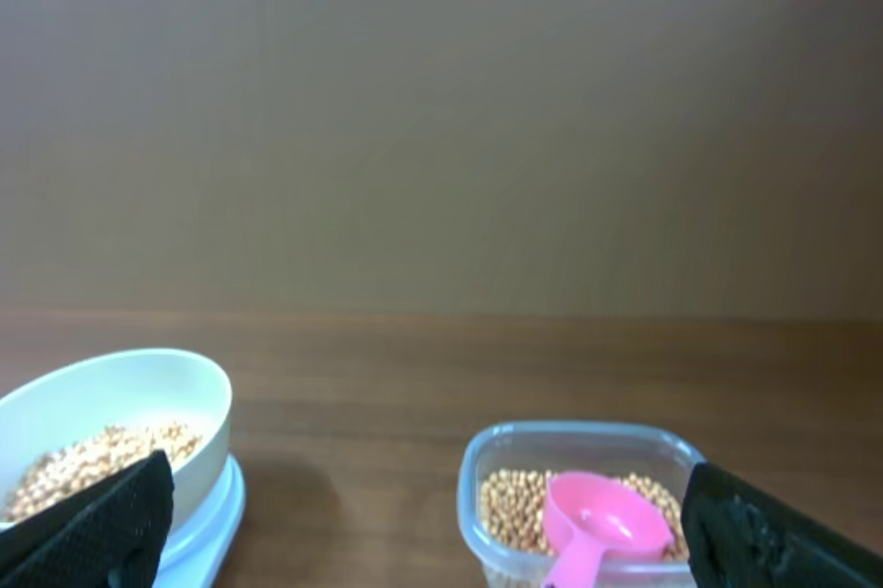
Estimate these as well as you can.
How should the jaws travel relative to themselves to get to the white scale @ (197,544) (mm)?
=> left by 154, down by 223, forward by 173
Starting from the current fingertip position, how should the arm move in the gripper frame to reach the pink scoop (mm)?
=> right by 114, down by 213, forward by 184
Please find the distance between the white bowl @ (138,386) and the gripper's fingertips. In mm, please.
=> 400
